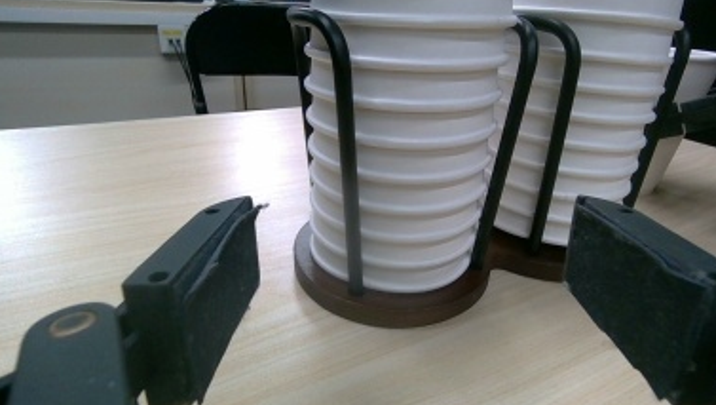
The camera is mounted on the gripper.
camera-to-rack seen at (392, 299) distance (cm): 18.9
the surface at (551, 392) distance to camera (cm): 15.9
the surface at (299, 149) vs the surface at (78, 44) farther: surface at (78, 44)
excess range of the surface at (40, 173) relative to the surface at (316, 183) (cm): 13.3
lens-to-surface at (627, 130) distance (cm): 19.4
